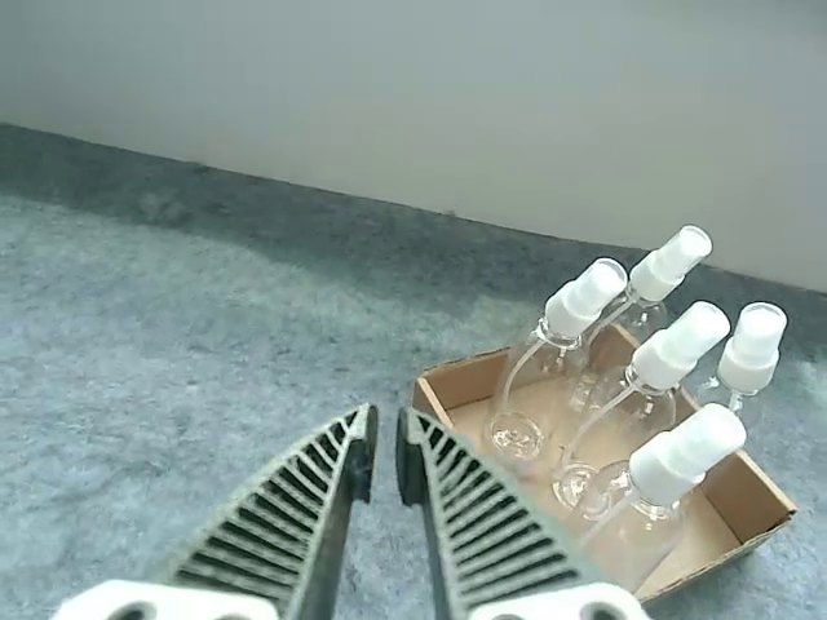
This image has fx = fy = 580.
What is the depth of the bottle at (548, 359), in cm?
29.0
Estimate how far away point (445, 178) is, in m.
0.514
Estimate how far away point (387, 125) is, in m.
0.491
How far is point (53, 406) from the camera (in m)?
0.336
